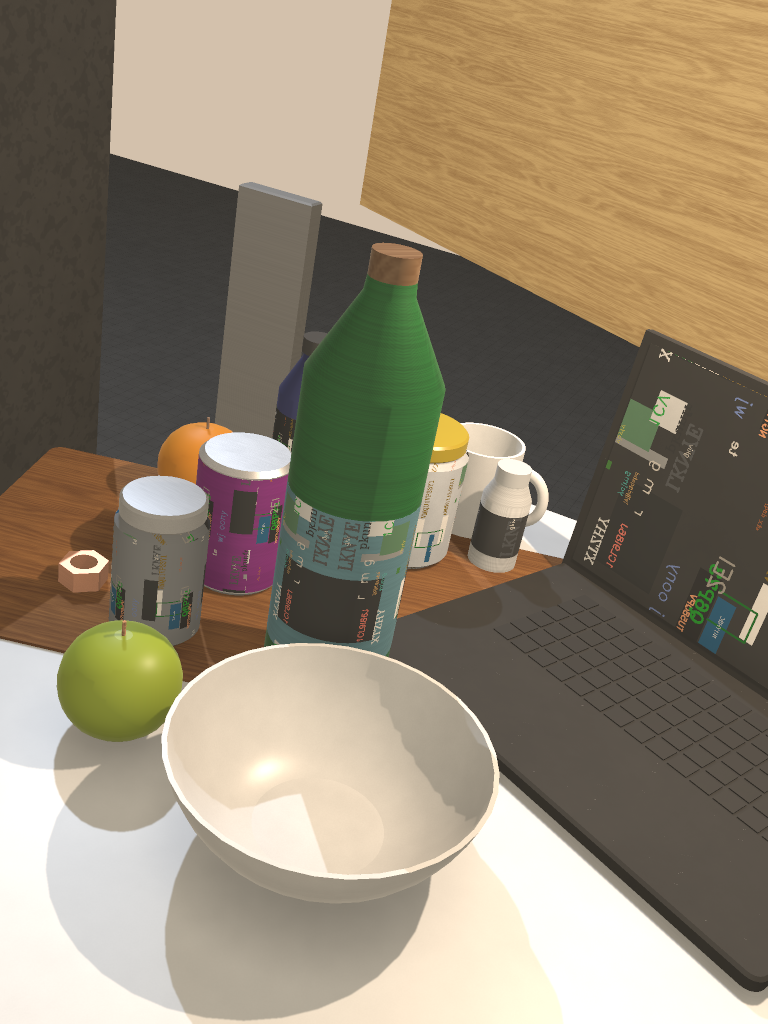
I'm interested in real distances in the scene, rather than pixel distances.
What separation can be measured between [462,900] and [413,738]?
10.6cm

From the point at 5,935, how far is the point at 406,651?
0.34 meters

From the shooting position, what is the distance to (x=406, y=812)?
0.64m

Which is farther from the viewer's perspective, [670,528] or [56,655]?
[670,528]

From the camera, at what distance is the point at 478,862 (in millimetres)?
627

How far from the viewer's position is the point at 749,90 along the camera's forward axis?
3969mm

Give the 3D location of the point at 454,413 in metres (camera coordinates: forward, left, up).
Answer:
(3.564, -0.239, 0.334)

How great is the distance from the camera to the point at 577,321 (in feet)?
15.63

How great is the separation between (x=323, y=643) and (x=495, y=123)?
15.927ft

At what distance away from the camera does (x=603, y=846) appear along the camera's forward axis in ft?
2.09

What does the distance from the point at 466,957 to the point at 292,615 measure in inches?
9.26

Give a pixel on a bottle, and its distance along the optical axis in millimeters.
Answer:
(502,517), 897 millimeters

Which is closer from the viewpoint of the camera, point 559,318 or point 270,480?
point 270,480

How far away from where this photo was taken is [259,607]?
815mm

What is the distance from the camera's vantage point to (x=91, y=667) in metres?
0.63

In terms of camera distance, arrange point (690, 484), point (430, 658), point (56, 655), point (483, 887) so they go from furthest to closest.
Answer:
1. point (690, 484)
2. point (430, 658)
3. point (56, 655)
4. point (483, 887)

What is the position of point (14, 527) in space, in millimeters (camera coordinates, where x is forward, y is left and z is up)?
(855, 301, -13)

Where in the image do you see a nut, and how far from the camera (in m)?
[83,571], 0.787 m

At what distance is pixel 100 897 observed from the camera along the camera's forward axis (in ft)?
1.84
